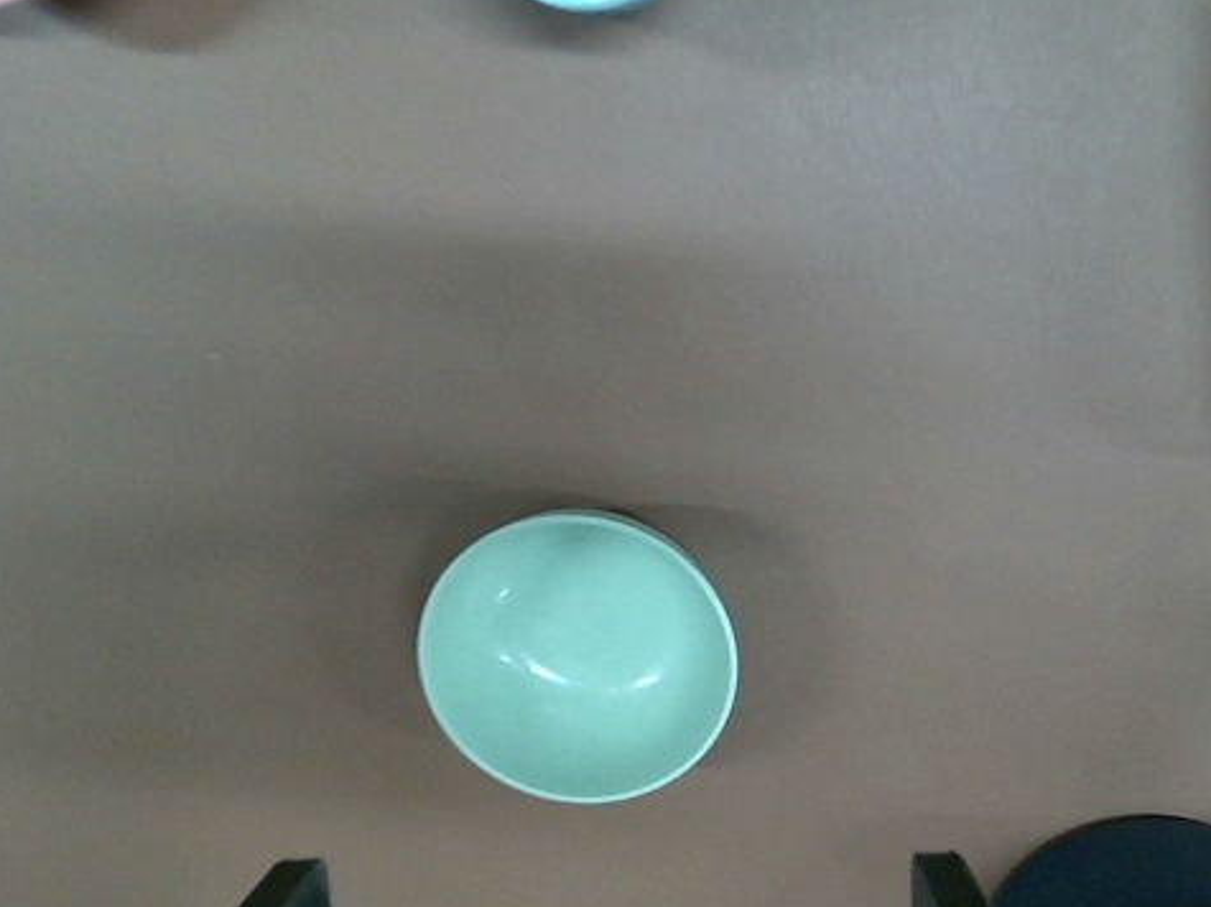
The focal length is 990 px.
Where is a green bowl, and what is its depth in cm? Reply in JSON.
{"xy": [577, 663], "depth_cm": 46.1}
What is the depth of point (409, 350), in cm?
42.5
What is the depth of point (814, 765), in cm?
48.1
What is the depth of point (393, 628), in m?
0.47
